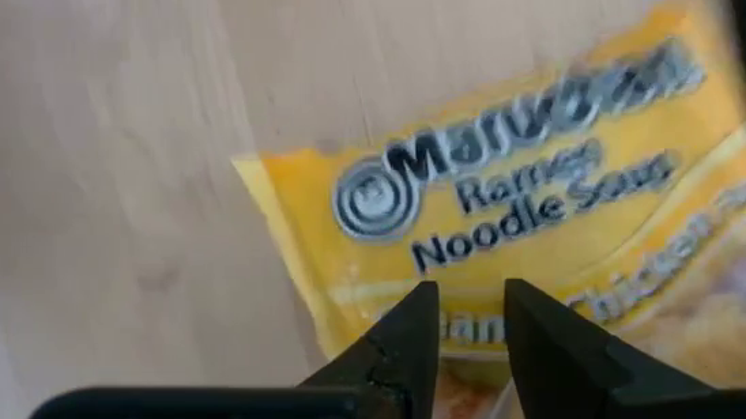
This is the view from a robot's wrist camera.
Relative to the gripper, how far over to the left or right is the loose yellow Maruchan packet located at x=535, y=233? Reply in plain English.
Taken left-right from the claw, the loose yellow Maruchan packet located at x=535, y=233 is located 17 mm to the right.
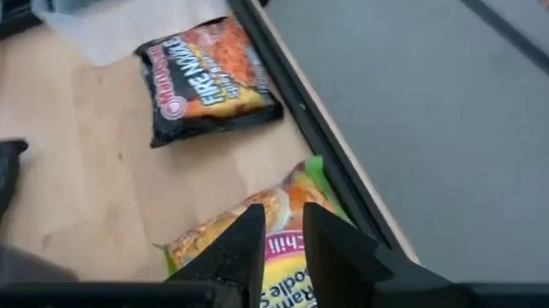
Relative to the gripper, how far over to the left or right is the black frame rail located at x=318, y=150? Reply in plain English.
Taken left-right from the claw, the black frame rail located at x=318, y=150 is located 46 mm to the right.
